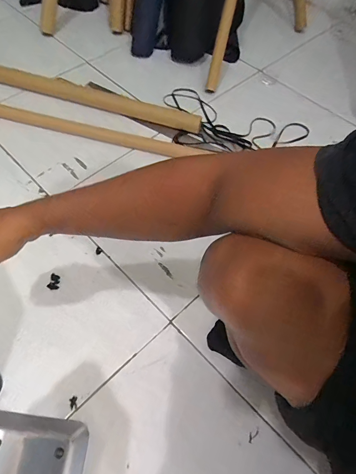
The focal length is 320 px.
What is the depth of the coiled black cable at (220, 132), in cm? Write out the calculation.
Opposite edges: (164, 98), (302, 141)
Actual size ≈ 41.8 cm
Size in the image = √((302 − 164)² + (141 − 98)²) = 145 px
Depth = focal length × actual size ÷ size in the image = 320 × 41.8 ÷ 145 = 92.2 cm
